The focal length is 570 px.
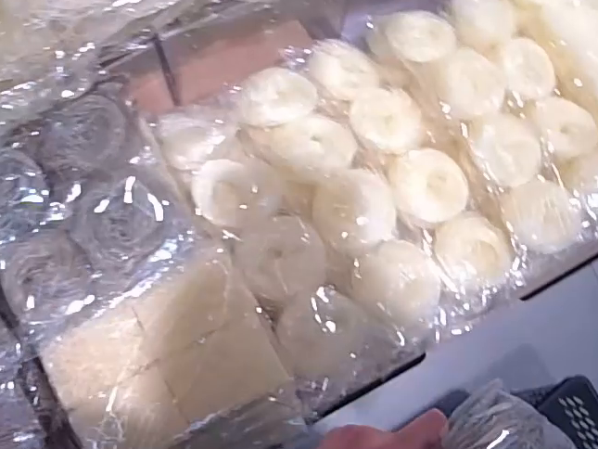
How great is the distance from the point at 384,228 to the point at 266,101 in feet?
0.68

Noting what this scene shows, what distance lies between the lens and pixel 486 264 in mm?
636

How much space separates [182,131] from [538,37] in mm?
488

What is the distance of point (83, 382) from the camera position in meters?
0.54

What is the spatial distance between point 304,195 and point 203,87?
0.864 feet

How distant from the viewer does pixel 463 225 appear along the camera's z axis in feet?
2.15

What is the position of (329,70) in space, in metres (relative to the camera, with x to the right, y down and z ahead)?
(0.038, -0.197, 0.707)

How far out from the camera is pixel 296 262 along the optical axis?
61.8 centimetres

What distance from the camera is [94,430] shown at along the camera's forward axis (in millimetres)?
529

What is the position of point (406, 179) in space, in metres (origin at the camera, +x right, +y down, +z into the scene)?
(0.125, -0.056, 0.667)

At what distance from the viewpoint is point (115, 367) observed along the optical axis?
55.1cm

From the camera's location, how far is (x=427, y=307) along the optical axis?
2.049 ft

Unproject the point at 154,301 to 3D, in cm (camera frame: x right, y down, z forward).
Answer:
(-15.1, 7.7, 58.0)

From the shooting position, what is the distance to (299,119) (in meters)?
0.68

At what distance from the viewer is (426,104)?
2.273 ft

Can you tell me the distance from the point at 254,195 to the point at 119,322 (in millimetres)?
203
